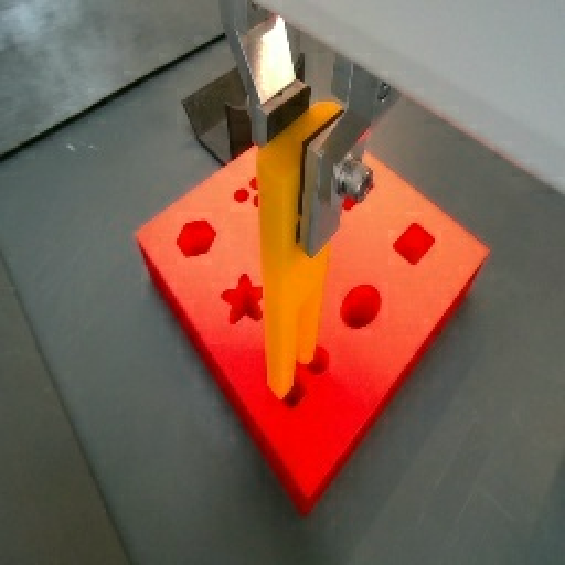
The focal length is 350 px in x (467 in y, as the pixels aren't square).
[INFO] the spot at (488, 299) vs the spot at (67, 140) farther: spot at (67, 140)
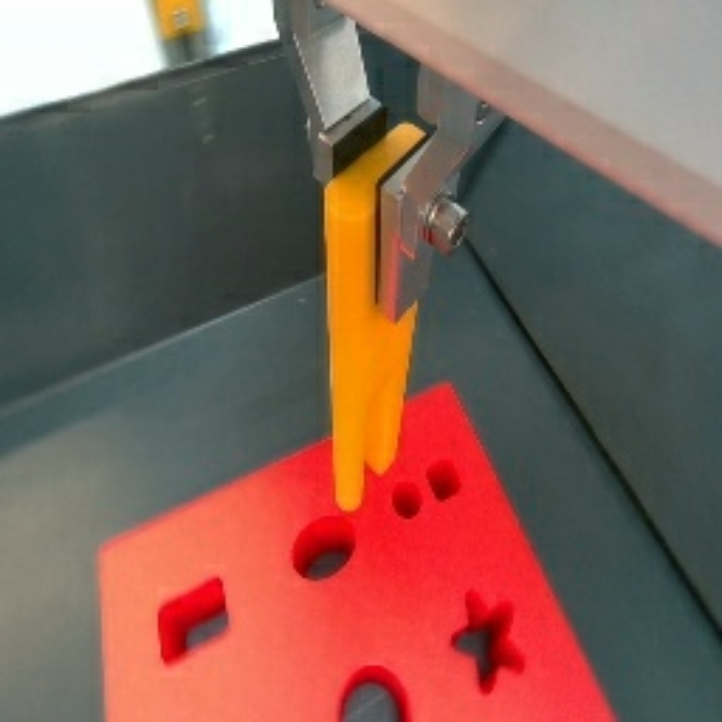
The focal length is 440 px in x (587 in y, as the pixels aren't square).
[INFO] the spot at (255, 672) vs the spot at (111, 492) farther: spot at (111, 492)
